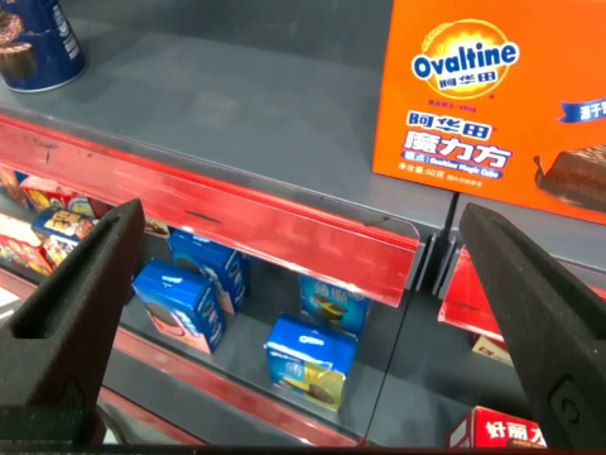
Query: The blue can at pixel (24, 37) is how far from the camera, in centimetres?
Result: Close to 28.5cm.
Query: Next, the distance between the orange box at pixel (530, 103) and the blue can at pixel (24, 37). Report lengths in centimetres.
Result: It's about 32.7cm.
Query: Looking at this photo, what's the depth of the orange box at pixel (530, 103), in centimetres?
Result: Looks like 18.5cm.
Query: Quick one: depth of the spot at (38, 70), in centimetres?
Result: Depth: 30.3cm.
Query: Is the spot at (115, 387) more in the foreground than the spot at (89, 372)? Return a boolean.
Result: false
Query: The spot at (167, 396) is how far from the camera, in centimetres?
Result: Depth: 68.3cm.
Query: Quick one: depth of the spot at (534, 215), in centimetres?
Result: 22.0cm.
